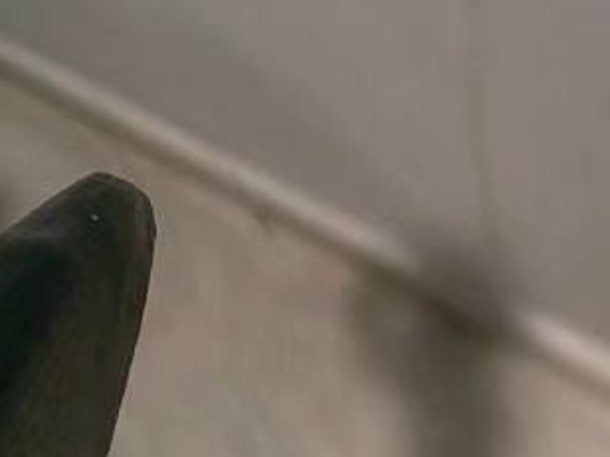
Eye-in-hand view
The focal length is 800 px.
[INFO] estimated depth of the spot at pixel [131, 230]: 0.09 m
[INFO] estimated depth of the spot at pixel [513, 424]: 0.64 m
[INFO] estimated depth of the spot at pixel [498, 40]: 0.25 m
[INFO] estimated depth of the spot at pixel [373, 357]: 0.68 m
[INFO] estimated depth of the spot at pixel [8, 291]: 0.07 m
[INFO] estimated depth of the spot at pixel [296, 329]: 0.71 m
